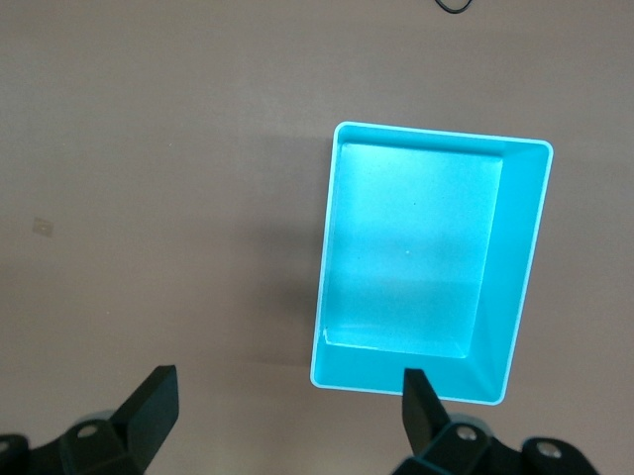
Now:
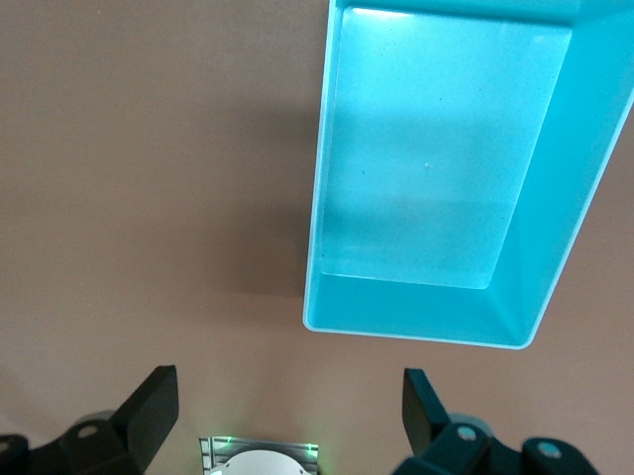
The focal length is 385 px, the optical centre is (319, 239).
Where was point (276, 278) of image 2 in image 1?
[287, 348]
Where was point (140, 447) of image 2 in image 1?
on the gripper
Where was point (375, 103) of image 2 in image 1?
[367, 207]
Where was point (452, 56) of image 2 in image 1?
[420, 175]
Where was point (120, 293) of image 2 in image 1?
[150, 362]
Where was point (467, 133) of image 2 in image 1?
[436, 228]
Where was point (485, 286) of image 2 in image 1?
[465, 355]
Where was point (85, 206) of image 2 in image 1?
[134, 284]
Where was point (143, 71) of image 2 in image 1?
[195, 183]
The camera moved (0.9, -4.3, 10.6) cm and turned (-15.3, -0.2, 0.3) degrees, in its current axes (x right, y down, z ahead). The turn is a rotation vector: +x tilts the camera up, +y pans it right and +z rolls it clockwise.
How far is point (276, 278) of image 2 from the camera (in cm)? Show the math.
Match in image 1: (287, 348)
Lens distortion: small
With the camera's turn undone = (287, 348) rotated by (15.3, 0.2, -0.3) degrees = (290, 243)
Shift in y = 243 − 278 = -35 px
Pixels from centre = 243 − 239 = 4 px
Depth = (focal length × move down − pixels from centre × move ahead) ÷ shift = (385 × (-4.3) − 4 × 10.6) ÷ (-35) = (-1655.5 − 42.4) ÷ (-35) = -1697.9 ÷ (-35) = 48.5 cm
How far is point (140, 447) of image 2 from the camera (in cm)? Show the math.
Match in image 1: it moves with the camera, so can't triangulate
Depth by eye ≈ 11.8 cm
